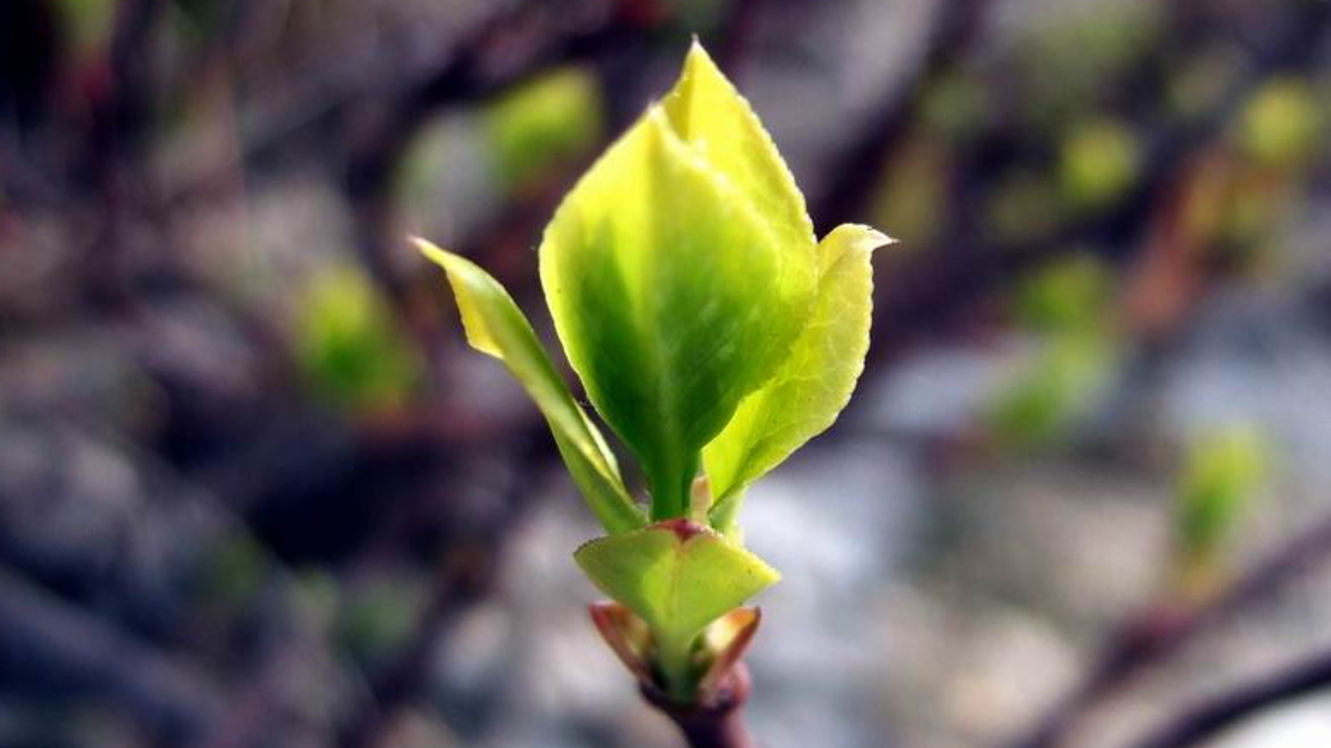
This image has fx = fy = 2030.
The span of the green sprout at pixel 683,360 along its longest direction is 4 centimetres.
The span of the green sprout at pixel 683,360 from edge to edge is 2 centimetres.
In this image, the depth of the green sprout at pixel 683,360 is roughly 11 centimetres.
